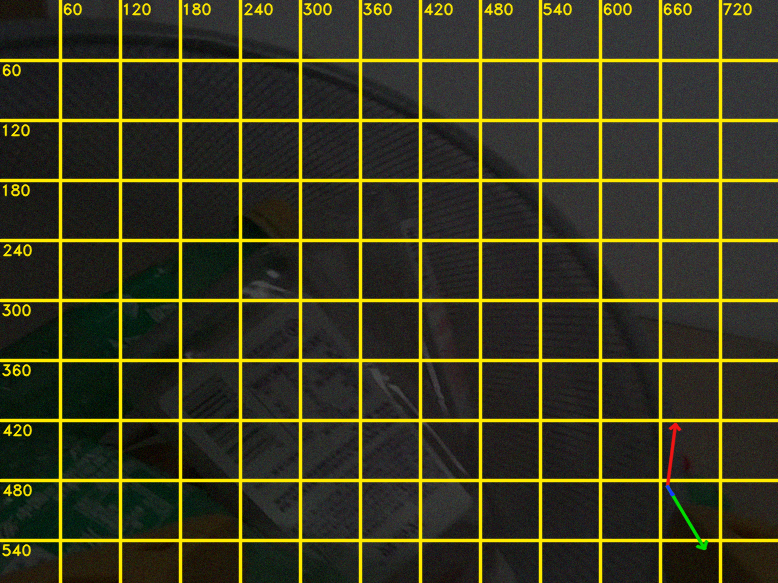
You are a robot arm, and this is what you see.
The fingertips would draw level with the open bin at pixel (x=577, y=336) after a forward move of 0.14 m.
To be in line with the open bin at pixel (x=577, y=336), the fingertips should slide 0.05 m right.
